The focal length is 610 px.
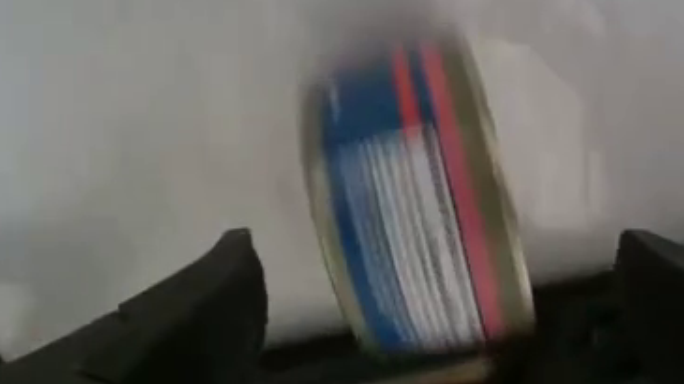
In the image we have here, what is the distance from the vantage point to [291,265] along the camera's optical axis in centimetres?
23.8

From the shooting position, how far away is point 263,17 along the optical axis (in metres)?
0.189

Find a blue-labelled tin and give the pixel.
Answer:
(416,197)

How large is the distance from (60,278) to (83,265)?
0.036ft

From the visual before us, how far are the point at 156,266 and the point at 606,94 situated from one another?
0.178m

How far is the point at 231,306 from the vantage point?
87 mm

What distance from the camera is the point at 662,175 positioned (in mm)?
220

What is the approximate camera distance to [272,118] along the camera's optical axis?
8.16 inches

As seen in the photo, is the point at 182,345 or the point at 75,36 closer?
the point at 182,345

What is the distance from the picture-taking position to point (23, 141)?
8.30 inches

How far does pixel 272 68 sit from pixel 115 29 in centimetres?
4.9

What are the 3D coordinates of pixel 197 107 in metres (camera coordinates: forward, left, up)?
(0.205, 0.047, 0.028)

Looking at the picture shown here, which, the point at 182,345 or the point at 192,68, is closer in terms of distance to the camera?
the point at 182,345

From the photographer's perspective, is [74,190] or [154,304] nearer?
[154,304]

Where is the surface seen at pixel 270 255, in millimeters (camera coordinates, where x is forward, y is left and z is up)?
(236, 26, -24)

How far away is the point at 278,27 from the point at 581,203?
12.9 cm

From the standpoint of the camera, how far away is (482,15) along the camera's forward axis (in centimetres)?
18.9

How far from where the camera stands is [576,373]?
22.8 centimetres
